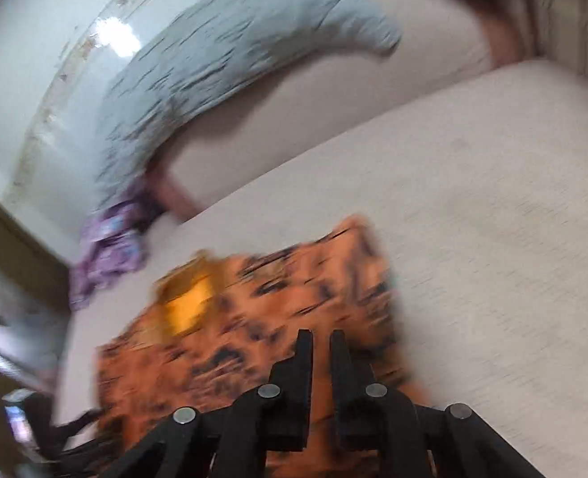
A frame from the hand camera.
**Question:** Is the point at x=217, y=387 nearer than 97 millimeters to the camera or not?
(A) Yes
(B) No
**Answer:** (B)

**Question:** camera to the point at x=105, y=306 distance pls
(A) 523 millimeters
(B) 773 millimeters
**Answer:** (A)

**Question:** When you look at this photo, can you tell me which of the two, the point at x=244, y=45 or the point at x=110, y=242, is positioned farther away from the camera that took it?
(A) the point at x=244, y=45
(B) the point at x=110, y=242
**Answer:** (B)

